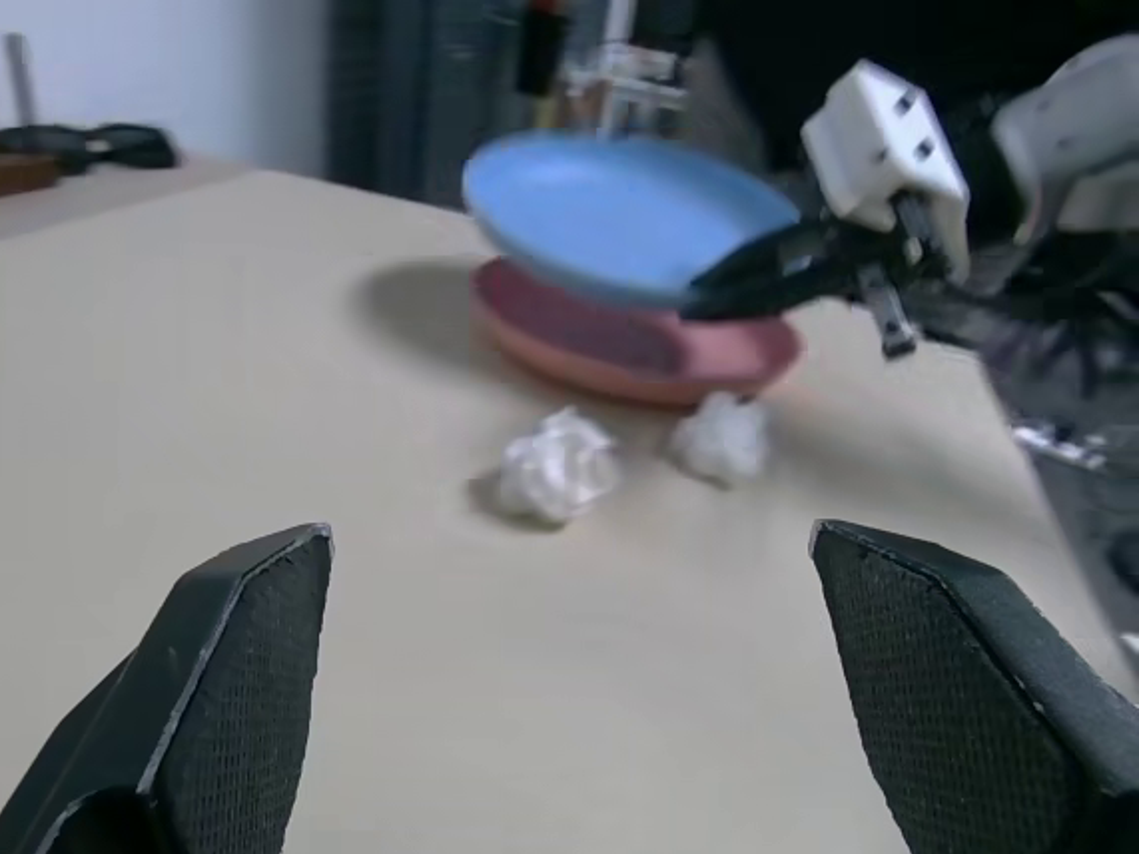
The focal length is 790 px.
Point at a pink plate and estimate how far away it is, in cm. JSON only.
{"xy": [663, 368], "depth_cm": 40.9}
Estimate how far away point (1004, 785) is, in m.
0.065
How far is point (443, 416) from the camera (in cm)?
35.3
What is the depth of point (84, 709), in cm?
6.4
